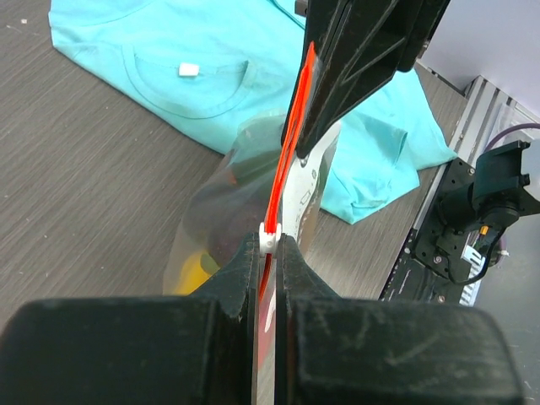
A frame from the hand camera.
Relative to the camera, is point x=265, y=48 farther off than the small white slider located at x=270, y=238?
Yes

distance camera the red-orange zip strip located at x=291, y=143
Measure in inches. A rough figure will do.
6 inches

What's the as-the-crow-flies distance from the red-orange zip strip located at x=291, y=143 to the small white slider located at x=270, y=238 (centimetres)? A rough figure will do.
4 centimetres

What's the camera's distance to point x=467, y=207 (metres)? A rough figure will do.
0.45 metres

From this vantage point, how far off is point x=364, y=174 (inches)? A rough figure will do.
19 inches

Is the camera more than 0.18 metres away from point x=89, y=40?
Yes

